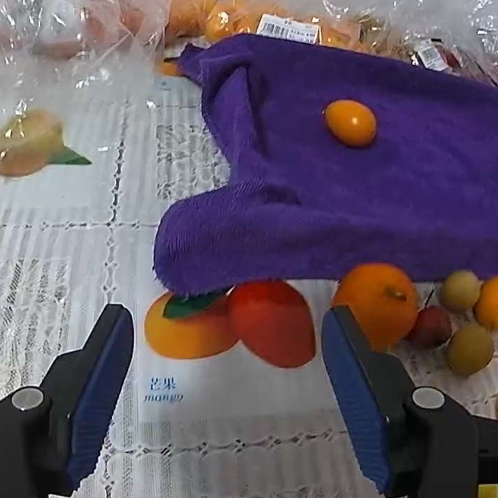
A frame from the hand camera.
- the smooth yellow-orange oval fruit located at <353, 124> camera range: 29.5cm
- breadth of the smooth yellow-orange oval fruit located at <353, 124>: 4.0cm
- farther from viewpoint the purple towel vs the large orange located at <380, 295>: the purple towel
